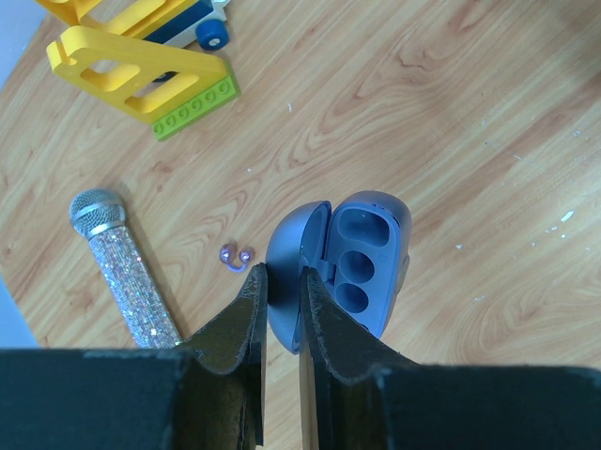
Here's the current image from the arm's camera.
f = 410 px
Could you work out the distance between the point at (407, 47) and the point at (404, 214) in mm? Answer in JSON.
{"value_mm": 207}
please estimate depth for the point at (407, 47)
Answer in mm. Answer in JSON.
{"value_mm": 304}
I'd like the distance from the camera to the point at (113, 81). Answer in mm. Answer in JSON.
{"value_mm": 305}
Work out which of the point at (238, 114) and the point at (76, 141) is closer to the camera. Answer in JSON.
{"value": "point at (238, 114)"}
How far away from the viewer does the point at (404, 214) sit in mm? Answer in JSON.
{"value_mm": 147}
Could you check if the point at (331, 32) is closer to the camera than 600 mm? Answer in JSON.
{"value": true}
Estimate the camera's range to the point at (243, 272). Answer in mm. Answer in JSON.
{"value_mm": 369}
